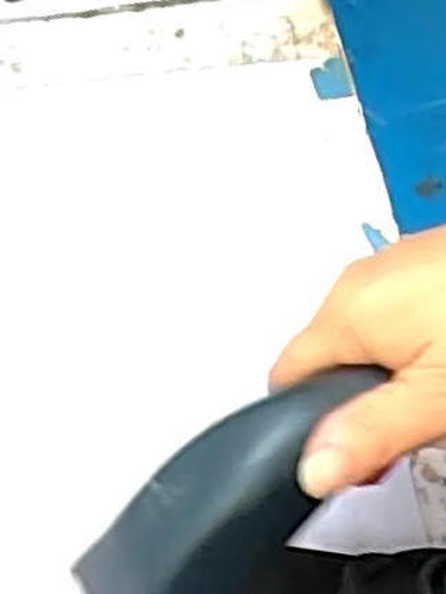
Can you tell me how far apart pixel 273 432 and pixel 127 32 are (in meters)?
0.338

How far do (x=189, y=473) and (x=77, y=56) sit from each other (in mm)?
324

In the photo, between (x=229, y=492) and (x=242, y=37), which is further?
(x=242, y=37)

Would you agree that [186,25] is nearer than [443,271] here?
No

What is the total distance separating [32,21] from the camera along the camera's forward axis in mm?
575

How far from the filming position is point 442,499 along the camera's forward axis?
43.4cm

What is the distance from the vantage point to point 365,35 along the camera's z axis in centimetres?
181.2

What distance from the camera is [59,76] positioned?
0.544 meters

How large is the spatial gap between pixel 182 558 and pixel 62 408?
28.5cm

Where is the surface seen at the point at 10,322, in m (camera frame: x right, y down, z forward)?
(-0.135, 0.016, 0.574)

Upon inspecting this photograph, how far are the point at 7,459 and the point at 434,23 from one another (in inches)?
56.31

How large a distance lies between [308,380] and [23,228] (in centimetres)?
28.0

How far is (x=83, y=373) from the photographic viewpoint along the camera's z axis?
590 mm

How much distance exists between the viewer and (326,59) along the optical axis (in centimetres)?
56.3

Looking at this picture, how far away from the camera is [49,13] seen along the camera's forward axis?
0.581 meters

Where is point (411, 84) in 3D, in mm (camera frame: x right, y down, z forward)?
(364, -410, 1751)

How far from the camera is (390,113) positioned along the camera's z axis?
1.753 meters

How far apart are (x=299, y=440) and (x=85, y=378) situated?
0.957ft

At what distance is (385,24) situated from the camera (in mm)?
1793

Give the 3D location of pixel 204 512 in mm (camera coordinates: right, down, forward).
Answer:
(-7, 71, 315)
